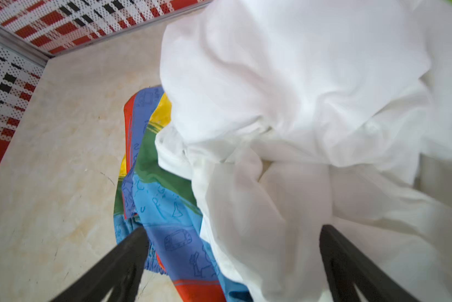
[INFO] the white cloth at [290, 76] side relative to gripper (left/right): right
[INFO] forward gap from fingertips along the approach axis to the white cloth at [290, 76] (centimeters): 6
